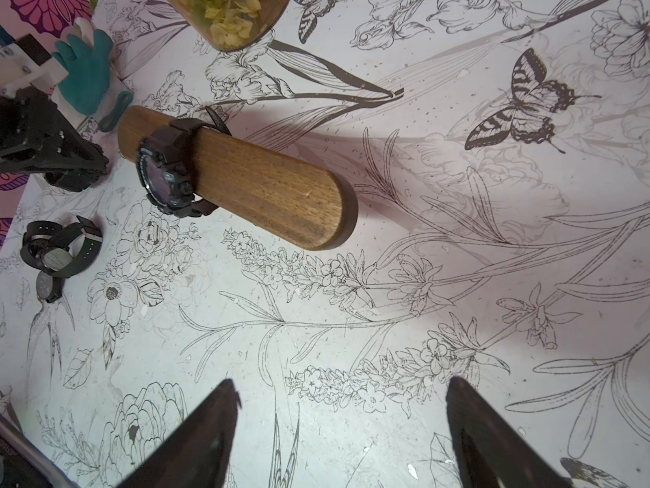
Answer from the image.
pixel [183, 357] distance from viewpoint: 29.3 cm
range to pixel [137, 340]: 32.5 cm
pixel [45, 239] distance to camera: 40.5 cm
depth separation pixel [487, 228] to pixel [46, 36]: 37.6 cm
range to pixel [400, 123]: 24.5 cm
